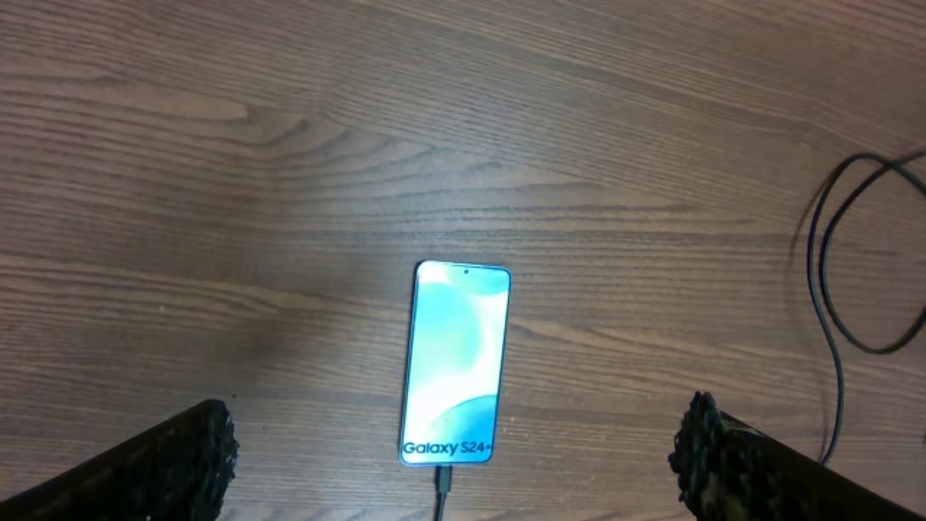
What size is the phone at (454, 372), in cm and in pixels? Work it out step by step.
Physical span: about 15.6 cm
Edge pixels: (446, 463), (465, 264)
Span in the image = sqrt((465 - 446)^2 + (463 - 264)^2) = 200 px
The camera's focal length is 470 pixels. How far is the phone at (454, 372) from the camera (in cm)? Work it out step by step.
Depth = focal length * physical span / span in the image = 470 * 15.6 / 200 = 36.7 cm
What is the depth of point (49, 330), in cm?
30.0
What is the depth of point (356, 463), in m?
0.36
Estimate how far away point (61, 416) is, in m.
0.31
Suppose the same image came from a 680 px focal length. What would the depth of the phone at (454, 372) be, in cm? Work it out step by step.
Depth = focal length * physical span / span in the image = 680 * 15.6 / 200 = 53.0 cm
